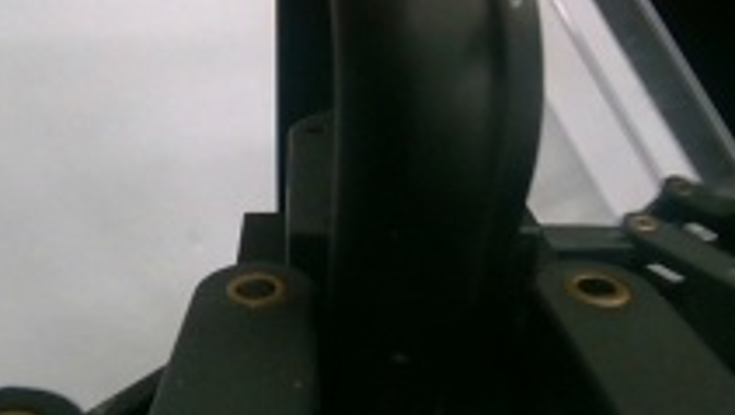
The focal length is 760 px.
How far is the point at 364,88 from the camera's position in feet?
0.213

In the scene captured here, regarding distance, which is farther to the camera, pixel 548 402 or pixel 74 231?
pixel 74 231

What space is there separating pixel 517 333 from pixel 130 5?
22.7cm

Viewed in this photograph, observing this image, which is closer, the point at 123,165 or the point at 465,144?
the point at 465,144

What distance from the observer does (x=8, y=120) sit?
216mm

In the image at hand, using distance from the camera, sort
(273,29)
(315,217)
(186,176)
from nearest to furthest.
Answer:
(315,217)
(186,176)
(273,29)

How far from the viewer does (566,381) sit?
0.232 feet

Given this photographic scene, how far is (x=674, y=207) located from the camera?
0.688ft

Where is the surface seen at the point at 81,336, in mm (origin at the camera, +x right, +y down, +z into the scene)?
(-80, 36, 207)

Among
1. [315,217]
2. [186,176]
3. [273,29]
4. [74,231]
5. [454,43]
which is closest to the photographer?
[454,43]

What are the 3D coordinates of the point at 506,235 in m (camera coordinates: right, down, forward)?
(0.013, 0.003, 0.074)

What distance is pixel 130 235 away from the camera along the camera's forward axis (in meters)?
0.230

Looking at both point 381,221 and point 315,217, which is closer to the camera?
point 381,221

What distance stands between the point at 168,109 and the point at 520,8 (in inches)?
8.23

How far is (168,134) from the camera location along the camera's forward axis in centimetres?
25.4

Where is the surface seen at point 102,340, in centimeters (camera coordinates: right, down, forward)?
(-7.5, 3.8, 21.1)

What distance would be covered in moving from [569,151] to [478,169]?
0.375 m

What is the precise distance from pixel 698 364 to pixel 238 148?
8.74 inches

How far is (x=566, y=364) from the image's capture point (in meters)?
0.071

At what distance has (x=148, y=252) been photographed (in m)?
0.231

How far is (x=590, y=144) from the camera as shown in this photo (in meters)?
0.446

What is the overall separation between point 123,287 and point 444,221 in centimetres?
17.4

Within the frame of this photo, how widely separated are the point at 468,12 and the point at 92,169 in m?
0.191
